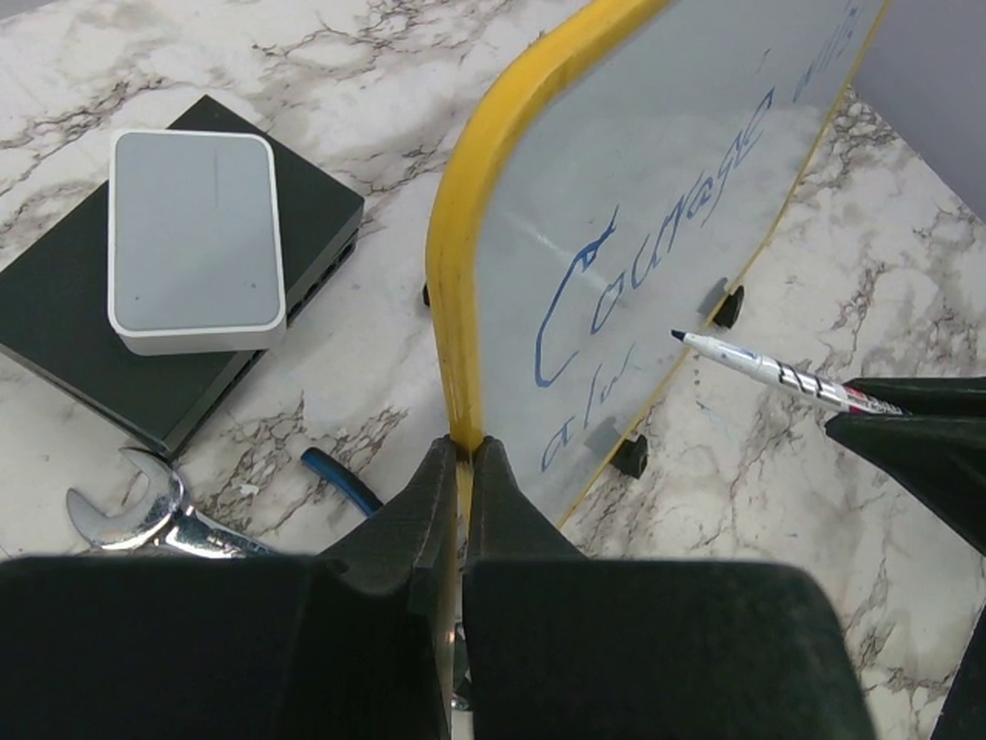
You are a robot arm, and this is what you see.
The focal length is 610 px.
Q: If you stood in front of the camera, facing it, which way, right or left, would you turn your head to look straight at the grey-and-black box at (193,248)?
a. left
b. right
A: b. right
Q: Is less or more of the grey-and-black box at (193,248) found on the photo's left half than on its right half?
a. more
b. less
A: a. more
